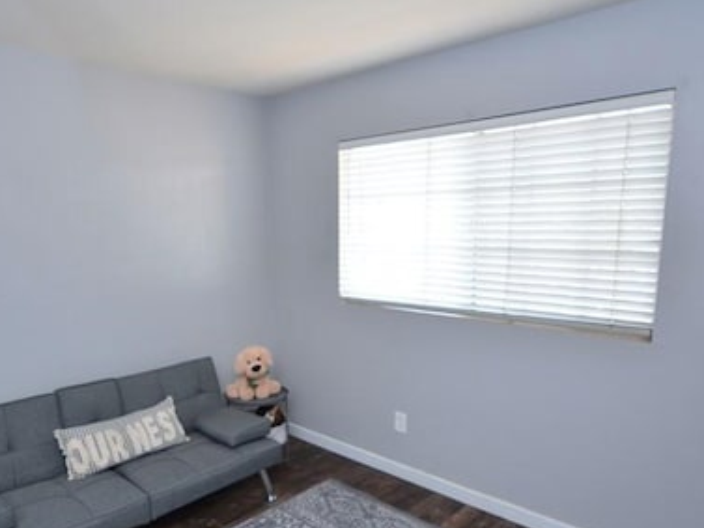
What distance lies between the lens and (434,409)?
3043 mm

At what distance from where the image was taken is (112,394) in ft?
8.99

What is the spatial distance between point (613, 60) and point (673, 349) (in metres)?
1.25

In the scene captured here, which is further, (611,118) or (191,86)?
(191,86)

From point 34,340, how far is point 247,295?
1.50 meters

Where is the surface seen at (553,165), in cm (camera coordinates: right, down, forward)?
(93, -45, 260)

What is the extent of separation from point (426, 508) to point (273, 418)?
1.12 metres

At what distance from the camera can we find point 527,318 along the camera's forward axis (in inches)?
106

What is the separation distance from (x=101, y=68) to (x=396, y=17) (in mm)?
1634

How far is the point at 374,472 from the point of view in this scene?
3.26 m

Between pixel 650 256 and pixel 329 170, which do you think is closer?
pixel 650 256

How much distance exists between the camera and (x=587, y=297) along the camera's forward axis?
2521mm

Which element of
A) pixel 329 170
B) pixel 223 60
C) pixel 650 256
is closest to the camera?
pixel 650 256

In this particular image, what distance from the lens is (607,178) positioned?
96.7 inches

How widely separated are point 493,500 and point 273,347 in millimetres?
1873

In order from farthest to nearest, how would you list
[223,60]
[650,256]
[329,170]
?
1. [329,170]
2. [223,60]
3. [650,256]

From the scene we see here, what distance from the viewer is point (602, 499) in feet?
8.17

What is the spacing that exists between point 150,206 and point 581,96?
235cm

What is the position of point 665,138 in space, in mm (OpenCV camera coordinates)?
(1264, -498, 2331)

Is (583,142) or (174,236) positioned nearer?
(583,142)

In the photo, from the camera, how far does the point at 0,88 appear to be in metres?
2.40

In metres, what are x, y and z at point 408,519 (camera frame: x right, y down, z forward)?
(0.29, 1.39, 2.71)

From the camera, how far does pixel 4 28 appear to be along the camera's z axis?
2.23 m
